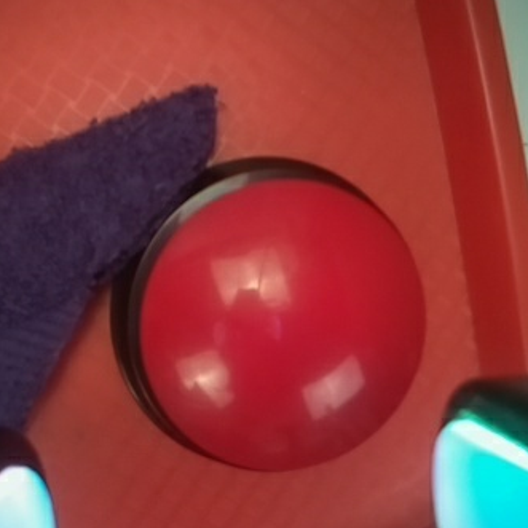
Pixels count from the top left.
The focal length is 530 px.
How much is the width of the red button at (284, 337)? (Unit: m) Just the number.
0.075
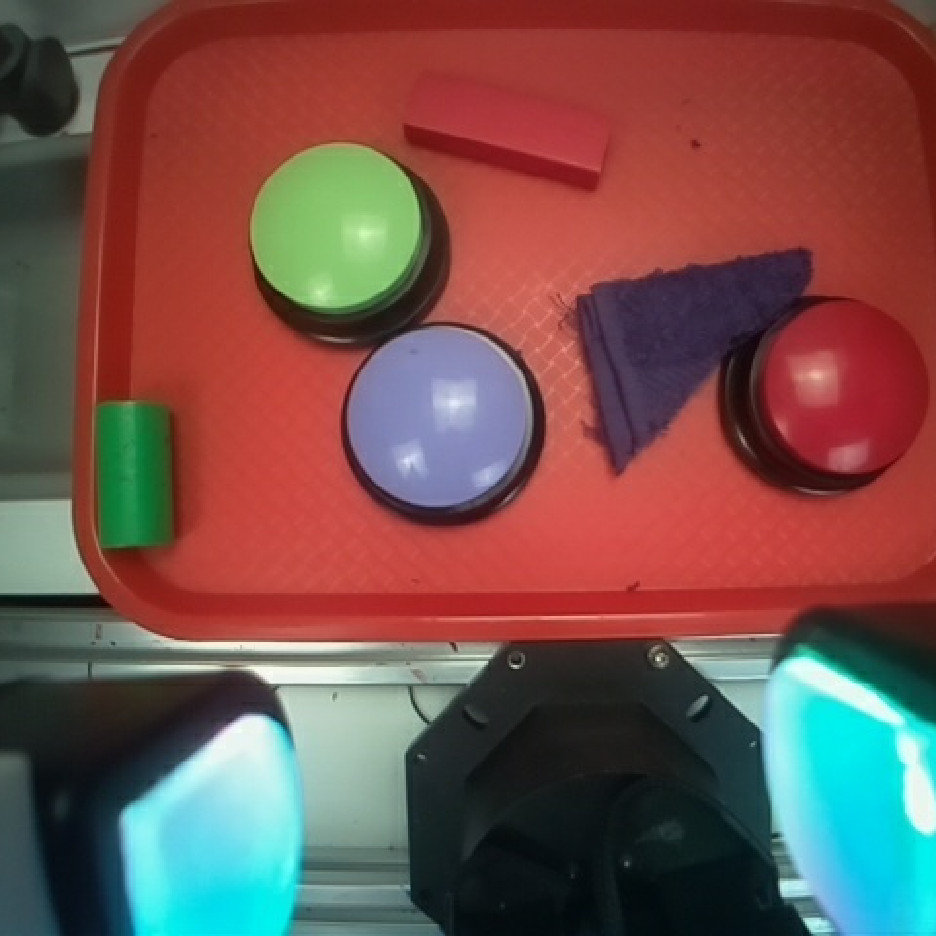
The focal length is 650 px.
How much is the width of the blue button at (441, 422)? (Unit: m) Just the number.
0.077
